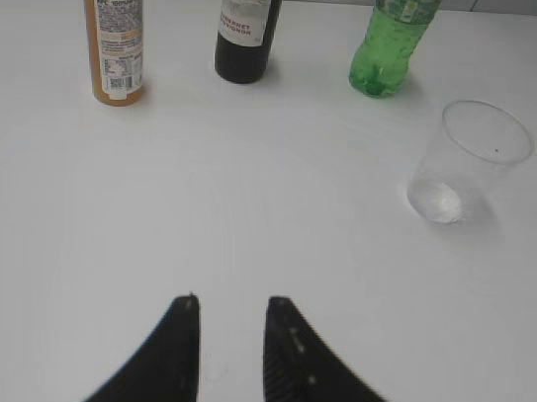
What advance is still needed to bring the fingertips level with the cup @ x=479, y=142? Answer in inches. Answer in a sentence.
The axial distance from the jaws to the cup @ x=479, y=142 is 12.2 inches.
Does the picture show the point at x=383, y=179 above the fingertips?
Yes.
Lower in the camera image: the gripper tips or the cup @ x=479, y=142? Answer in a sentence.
The gripper tips are lower in the camera image.
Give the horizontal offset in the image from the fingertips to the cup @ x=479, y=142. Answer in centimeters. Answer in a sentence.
In the left-right direction, the cup @ x=479, y=142 is displaced from the claw by 21.6 centimeters to the right.
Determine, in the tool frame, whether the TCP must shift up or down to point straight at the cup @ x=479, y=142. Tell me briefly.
Move down.
